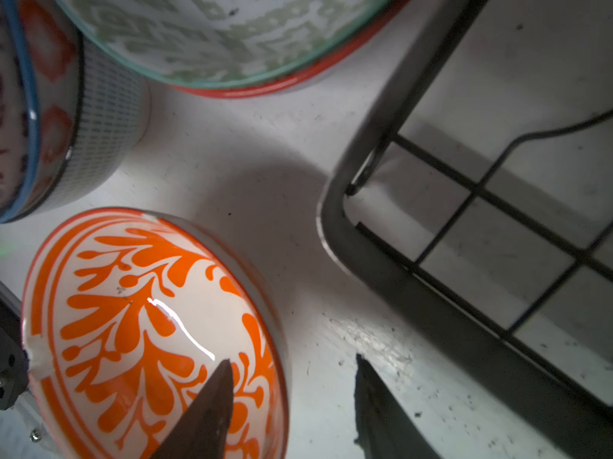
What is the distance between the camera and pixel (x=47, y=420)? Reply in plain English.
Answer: The distance from the camera to pixel (x=47, y=420) is 4.1 inches.
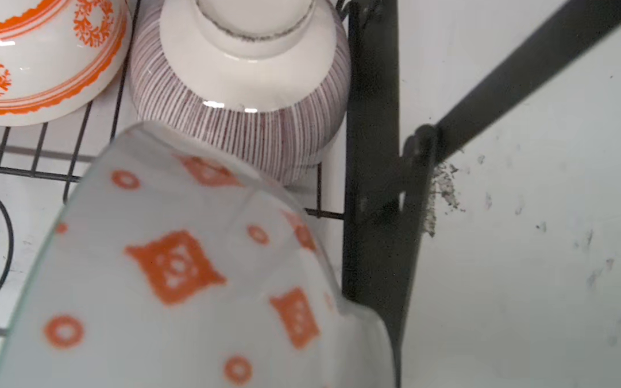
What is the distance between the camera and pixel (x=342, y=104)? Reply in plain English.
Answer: The distance from the camera to pixel (x=342, y=104) is 7.5 inches.
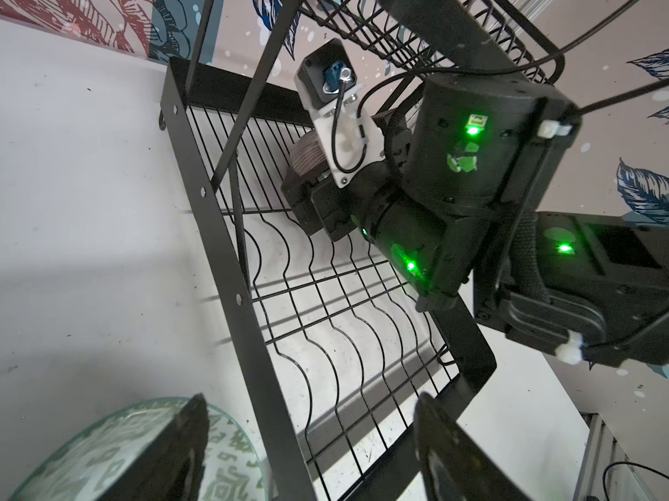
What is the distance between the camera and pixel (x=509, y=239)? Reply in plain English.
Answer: The distance from the camera to pixel (x=509, y=239) is 6.5 inches.
